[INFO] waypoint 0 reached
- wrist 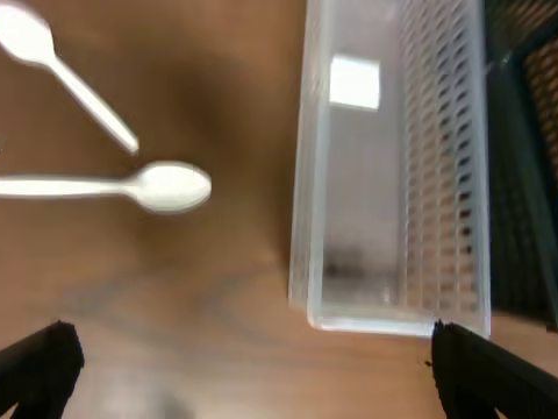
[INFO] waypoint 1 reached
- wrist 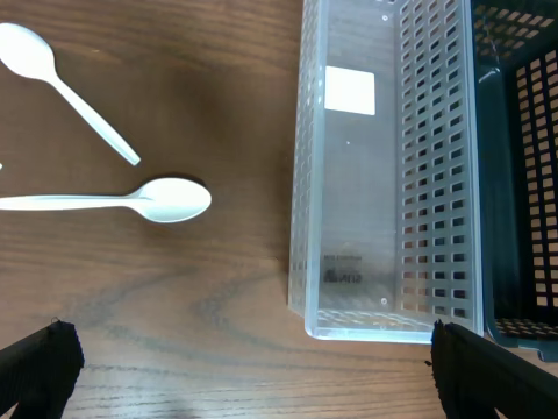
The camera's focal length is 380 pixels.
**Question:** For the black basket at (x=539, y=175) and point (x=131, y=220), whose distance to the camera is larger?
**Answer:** The black basket at (x=539, y=175)

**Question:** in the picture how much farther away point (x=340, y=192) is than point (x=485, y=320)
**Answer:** 8.8cm

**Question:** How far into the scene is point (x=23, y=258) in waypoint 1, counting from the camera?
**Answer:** 27.8cm

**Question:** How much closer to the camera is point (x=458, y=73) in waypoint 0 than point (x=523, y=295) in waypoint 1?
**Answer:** 6.3cm

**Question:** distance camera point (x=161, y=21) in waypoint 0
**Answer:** 33.2cm

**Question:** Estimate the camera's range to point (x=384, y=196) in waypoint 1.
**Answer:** 36.9cm

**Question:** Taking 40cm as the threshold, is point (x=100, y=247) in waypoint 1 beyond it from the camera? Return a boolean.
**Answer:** False

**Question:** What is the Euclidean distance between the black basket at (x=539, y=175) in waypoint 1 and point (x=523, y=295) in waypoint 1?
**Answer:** 11.6cm

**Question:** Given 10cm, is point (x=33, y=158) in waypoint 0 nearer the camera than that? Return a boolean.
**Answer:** False

